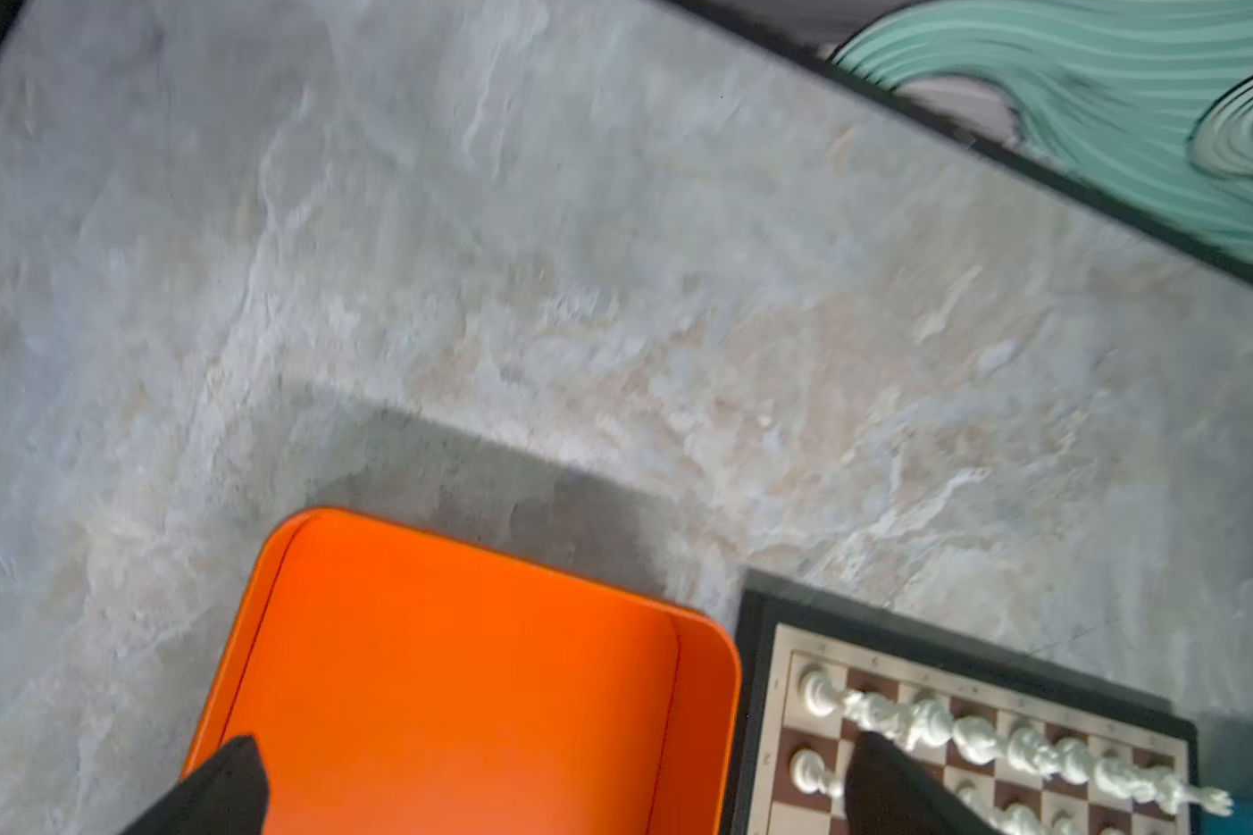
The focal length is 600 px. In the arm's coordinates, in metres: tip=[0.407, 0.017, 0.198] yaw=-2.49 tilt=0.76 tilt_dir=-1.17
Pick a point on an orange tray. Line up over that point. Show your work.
Orange tray: pixel (488, 713)
Where the gripper would land: (455, 652)
Offset right in the image: about 0.015 m
Offset up in the image: about -0.024 m
Image right, in the arm's axes = (cos(yaw), sin(yaw)) = (cos(-2.49), sin(-2.49)) = (-0.795, -0.606)
Image up, in the arm's axes = (-sin(yaw), cos(yaw)) = (0.606, -0.795)
Move = offset right * image right + offset up * image up = 0.015 * (-0.795, -0.606) + (-0.024) * (0.606, -0.795) = (-0.026, 0.010) m
Goal = tip + move = (0.407, 0.017) + (-0.026, 0.010) = (0.381, 0.027) m
Distance to move = sqrt((-0.026)^2 + 0.010^2) = 0.028 m
Lined up already (within 0.02 m)? 0.028 >= 0.02, so no
